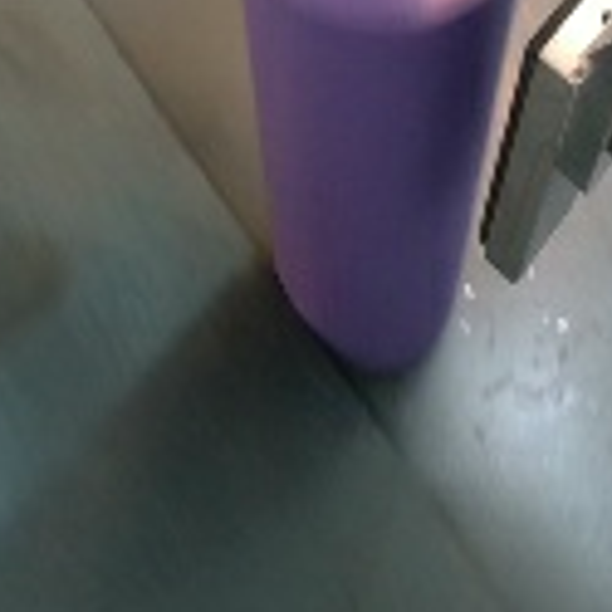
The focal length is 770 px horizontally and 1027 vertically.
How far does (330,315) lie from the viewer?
17.9 centimetres

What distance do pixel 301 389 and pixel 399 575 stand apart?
0.04 metres

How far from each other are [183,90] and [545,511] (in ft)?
0.44

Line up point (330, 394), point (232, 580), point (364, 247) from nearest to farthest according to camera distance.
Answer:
point (232, 580) < point (364, 247) < point (330, 394)

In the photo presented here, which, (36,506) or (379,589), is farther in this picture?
(379,589)

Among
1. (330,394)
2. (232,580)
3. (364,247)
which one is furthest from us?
(330,394)

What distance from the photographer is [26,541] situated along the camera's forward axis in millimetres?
114

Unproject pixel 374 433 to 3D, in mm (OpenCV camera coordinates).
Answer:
(16, 21, 179)

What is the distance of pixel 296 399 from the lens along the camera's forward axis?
0.17 m

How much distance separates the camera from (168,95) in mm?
230

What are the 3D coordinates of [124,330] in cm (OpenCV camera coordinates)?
(-3.6, 0.3, 15.2)

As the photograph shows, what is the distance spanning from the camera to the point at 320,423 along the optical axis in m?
0.17

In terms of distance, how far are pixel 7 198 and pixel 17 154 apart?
0.044ft

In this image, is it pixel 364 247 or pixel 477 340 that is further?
pixel 477 340

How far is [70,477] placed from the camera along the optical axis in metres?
0.12

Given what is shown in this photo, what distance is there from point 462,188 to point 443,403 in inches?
2.31

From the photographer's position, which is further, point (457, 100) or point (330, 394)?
point (330, 394)

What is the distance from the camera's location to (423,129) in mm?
126

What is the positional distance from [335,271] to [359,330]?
0.02m

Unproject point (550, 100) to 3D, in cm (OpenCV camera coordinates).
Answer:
(3.6, -2.3, 11.1)

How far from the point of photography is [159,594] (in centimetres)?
12.1

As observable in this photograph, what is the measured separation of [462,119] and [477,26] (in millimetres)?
18

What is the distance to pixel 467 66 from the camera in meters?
0.12
